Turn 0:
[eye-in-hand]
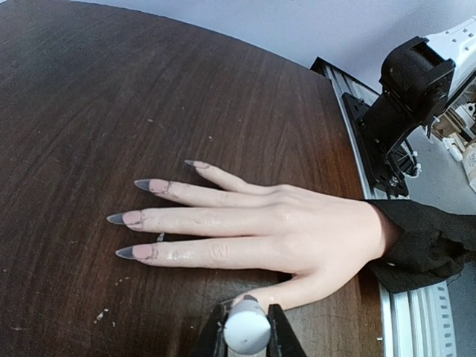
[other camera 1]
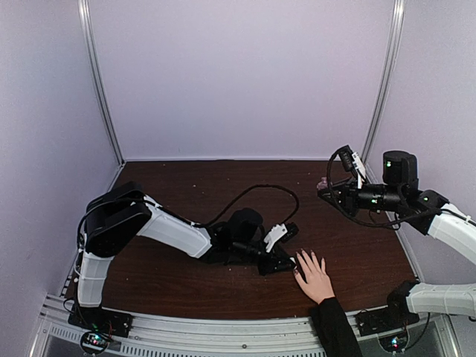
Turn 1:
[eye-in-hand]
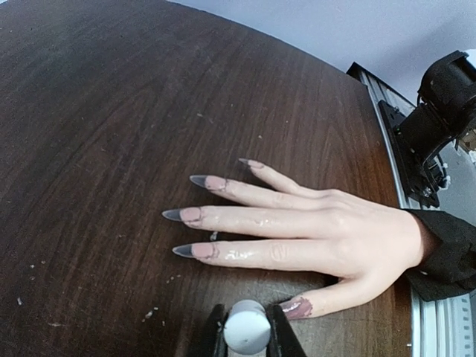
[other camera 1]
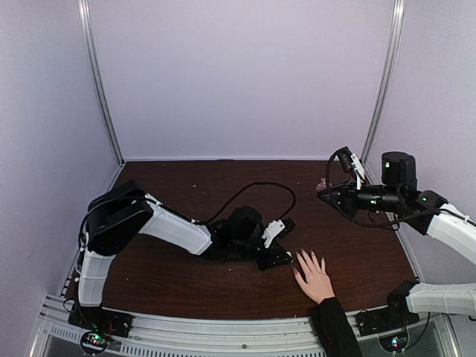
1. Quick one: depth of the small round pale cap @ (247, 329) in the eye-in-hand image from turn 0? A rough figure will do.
Somewhere near 0.07 m.
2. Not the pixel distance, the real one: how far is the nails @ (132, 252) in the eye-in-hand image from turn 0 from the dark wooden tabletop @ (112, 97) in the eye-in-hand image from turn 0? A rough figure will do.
They're about 0.16 m apart.
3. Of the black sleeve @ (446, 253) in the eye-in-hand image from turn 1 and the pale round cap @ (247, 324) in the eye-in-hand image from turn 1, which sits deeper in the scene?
The black sleeve is more distant.
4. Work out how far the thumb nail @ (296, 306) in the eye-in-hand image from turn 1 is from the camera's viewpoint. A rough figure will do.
Around 0.12 m.
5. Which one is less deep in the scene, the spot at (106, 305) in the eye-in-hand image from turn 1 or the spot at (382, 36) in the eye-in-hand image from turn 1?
The spot at (106, 305) in the eye-in-hand image from turn 1 is the nearer one.
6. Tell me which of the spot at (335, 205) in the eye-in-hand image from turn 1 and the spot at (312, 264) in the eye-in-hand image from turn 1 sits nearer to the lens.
The spot at (312, 264) in the eye-in-hand image from turn 1 is in front.
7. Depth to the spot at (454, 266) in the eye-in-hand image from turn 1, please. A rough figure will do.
The spot at (454, 266) in the eye-in-hand image from turn 1 sits about 0.16 m away.
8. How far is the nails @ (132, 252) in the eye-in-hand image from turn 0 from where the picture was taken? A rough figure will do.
Maybe 0.12 m.
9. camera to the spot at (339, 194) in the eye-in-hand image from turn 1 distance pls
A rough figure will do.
0.18 m from the camera.
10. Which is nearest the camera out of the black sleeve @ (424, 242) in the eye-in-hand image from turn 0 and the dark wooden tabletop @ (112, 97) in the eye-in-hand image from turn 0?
Going with the black sleeve.
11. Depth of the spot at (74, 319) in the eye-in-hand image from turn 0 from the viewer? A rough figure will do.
That's 0.10 m.
